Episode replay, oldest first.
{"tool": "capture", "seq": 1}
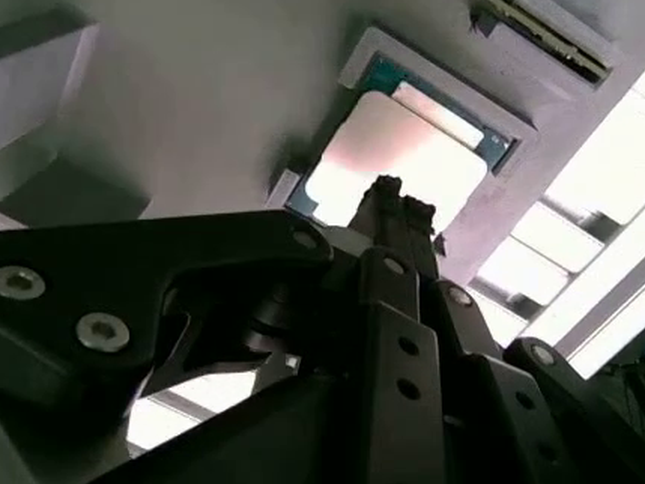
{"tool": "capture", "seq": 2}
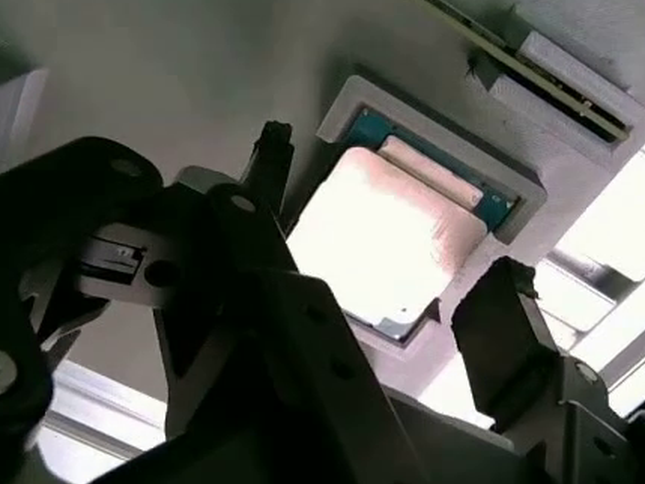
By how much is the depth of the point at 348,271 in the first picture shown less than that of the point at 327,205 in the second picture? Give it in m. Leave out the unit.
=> 0.030
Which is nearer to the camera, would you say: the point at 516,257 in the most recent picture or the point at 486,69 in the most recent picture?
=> point at 486,69 in the most recent picture
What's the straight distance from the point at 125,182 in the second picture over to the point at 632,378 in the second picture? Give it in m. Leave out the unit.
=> 0.176
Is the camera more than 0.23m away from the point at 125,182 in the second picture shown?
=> no
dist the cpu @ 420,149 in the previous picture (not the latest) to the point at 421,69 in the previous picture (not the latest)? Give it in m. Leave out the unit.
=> 0.022
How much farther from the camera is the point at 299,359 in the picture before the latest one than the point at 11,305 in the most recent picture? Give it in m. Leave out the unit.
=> 0.038
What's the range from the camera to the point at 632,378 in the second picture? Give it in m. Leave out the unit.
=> 0.196
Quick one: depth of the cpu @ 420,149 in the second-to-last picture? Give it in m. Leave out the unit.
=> 0.171
